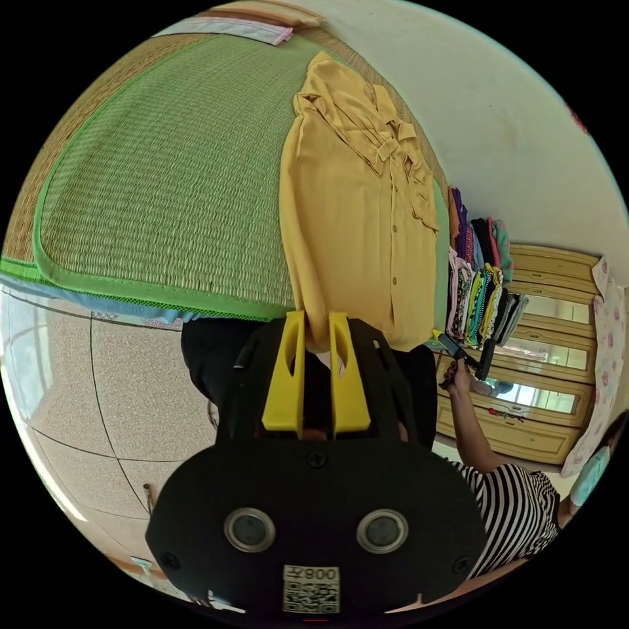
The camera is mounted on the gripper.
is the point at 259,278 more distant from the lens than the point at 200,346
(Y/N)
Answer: N
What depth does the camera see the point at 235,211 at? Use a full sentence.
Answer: The point at 235,211 appears at a camera distance of 0.17 m.
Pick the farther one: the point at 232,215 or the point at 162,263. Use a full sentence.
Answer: From the camera's viewpoint, the farther of the point at 232,215 and the point at 162,263 is the point at 232,215.
